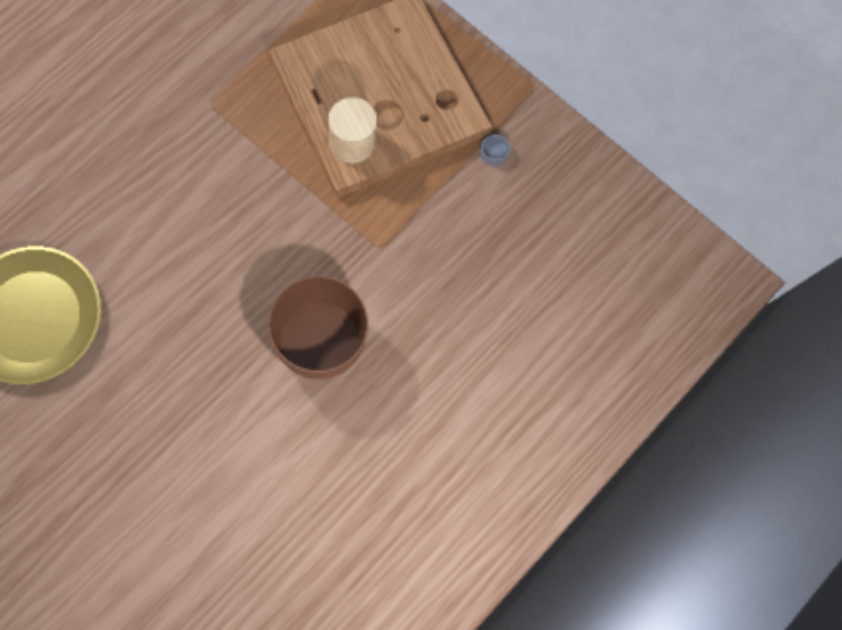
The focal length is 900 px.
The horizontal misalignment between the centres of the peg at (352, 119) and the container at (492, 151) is 0.171 meters.
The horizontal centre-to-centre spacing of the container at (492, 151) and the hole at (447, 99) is 0.082 meters.
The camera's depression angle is 73 degrees.
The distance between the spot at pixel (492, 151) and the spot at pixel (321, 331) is 0.301 meters.
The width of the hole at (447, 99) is 0.028 meters.
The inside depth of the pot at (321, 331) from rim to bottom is 0.067 meters.
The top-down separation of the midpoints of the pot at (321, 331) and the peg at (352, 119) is 0.237 meters.
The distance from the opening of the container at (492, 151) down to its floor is 0.011 meters.
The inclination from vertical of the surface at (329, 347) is 90 degrees.
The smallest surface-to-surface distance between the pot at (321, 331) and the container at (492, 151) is 0.243 meters.
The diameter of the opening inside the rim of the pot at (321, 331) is 0.102 meters.
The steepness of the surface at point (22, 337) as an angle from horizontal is 0 degrees.
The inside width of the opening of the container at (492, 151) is 0.032 meters.
